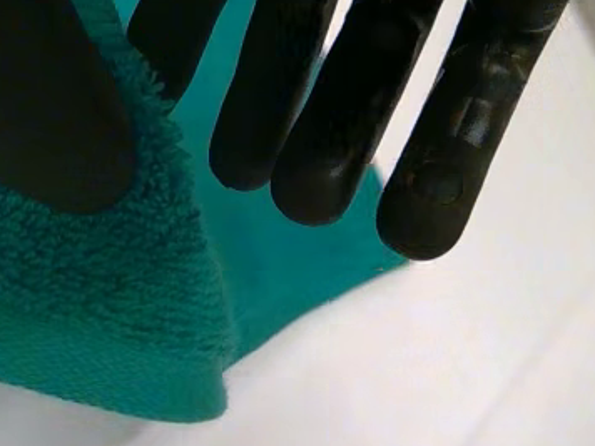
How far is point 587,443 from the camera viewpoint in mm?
489

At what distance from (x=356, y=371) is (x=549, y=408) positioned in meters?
0.185

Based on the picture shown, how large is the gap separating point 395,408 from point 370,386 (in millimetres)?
21

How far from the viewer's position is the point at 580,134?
0.656 m

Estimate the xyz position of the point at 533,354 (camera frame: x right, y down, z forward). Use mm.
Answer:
(161, 91, 471)

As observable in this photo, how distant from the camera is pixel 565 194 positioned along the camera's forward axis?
58.3cm

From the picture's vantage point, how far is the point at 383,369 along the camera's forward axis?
0.366 meters

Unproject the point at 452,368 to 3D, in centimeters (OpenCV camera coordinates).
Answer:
(9.2, 8.8, 40.7)

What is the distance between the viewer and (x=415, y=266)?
0.412m

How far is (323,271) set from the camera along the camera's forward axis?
359 mm

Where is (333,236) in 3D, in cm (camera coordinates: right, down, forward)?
(1.9, 0.8, 37.2)

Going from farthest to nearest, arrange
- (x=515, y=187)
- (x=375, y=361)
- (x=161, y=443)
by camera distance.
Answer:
(x=515, y=187) > (x=375, y=361) > (x=161, y=443)

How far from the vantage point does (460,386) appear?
0.407 meters

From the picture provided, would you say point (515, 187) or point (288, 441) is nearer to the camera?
point (288, 441)

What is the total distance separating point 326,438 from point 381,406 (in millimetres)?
45

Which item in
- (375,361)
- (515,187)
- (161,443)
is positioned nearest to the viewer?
(161,443)

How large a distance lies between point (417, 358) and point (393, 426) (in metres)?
0.046

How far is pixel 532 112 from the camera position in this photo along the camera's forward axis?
1.974ft

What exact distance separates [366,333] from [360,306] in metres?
0.015

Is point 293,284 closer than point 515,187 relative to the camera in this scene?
Yes

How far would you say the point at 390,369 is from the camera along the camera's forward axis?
37.0 centimetres

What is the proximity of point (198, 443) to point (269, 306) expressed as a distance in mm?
79
